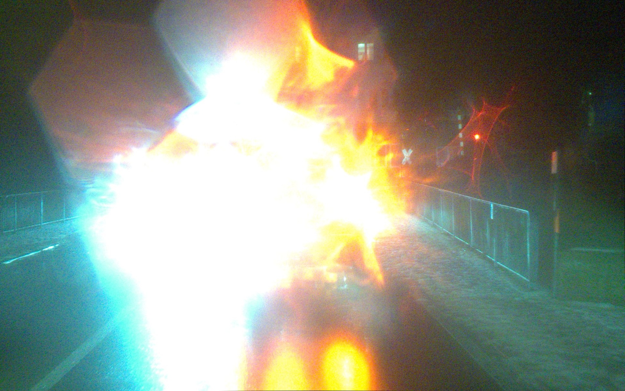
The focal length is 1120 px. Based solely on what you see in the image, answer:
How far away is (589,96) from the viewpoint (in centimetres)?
3600

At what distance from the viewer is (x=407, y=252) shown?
62.2 feet

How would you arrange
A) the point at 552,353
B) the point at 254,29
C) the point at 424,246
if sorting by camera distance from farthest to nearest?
the point at 254,29 → the point at 424,246 → the point at 552,353

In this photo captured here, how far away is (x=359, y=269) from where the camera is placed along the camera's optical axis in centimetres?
1335

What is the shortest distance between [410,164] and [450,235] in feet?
92.4

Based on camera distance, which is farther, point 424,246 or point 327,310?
point 424,246

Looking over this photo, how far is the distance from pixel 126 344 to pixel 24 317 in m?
2.08

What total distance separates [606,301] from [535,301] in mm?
966

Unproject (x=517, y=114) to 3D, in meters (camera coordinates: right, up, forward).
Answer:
(5.78, 2.15, 31.20)

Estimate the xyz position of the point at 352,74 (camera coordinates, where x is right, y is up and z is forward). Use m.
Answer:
(2.73, 7.57, 72.84)

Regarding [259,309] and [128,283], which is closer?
[259,309]

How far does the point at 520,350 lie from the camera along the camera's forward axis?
9263 millimetres

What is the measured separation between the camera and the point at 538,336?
32.6 ft

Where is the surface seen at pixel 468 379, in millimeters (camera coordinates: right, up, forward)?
(1153, -1360, 8121)

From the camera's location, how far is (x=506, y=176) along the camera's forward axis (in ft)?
111

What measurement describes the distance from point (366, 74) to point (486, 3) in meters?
38.4

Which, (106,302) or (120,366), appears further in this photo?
(106,302)

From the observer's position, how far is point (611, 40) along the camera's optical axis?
112 ft

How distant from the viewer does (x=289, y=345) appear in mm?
13240

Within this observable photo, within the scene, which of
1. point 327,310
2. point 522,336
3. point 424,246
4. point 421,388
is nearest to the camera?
point 421,388

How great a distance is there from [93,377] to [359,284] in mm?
5568

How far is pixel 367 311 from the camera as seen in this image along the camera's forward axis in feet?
40.2

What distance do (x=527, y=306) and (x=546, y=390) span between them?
4528 mm
